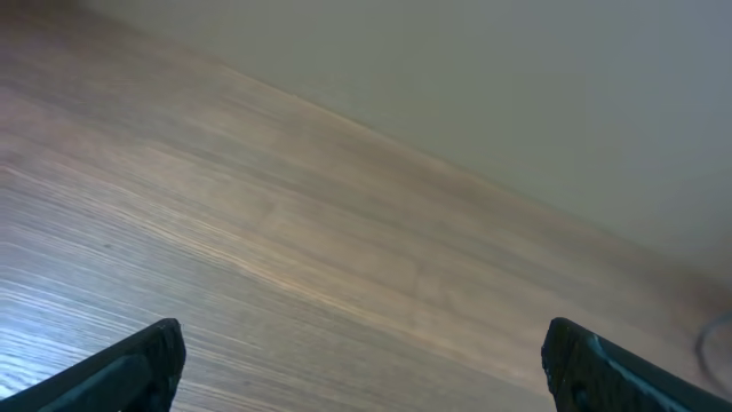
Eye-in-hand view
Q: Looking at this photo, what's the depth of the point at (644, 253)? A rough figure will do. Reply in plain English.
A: Maybe 65 cm.
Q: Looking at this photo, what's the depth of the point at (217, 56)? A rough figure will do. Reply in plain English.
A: Maybe 60 cm.
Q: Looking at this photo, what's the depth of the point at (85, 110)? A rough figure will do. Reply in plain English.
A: Maybe 39 cm.
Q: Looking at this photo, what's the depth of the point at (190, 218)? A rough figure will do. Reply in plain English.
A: Maybe 33 cm.
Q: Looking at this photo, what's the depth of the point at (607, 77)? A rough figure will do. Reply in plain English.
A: Maybe 53 cm.
